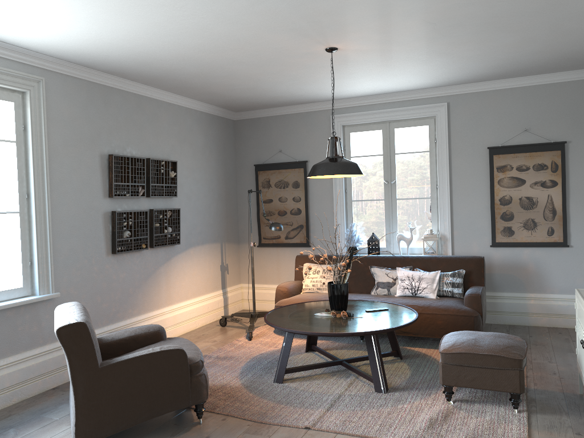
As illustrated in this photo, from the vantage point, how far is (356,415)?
3.38 meters

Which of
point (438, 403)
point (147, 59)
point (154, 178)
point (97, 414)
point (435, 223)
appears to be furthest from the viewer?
point (435, 223)

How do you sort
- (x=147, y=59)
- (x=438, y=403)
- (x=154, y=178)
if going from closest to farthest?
(x=438, y=403)
(x=147, y=59)
(x=154, y=178)

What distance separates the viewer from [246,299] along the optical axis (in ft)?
23.1

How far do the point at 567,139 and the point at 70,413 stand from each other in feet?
17.5

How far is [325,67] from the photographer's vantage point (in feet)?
15.8

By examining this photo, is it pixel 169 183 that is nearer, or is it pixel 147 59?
pixel 147 59

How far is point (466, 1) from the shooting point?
3354 mm

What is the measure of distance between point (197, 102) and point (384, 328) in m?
3.73

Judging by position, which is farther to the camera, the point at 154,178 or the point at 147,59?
the point at 154,178

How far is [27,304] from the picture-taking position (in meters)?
4.03

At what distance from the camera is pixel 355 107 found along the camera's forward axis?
6.37 meters

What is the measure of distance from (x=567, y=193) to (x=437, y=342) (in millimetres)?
2172

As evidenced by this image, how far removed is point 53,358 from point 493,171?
4.81 meters

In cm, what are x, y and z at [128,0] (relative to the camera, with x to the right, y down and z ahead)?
(-101, -133, 313)

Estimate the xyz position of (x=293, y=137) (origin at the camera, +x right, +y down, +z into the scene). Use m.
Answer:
(0.03, -1.04, 6.72)

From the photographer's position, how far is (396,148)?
20.4 ft

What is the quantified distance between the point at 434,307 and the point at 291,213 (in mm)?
2516

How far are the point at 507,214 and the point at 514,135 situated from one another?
880 mm

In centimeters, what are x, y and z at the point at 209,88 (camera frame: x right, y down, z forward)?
(-91, -139, 552)

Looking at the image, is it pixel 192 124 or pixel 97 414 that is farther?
pixel 192 124

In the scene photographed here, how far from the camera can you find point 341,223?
21.2 feet

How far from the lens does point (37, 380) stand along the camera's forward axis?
13.3 ft
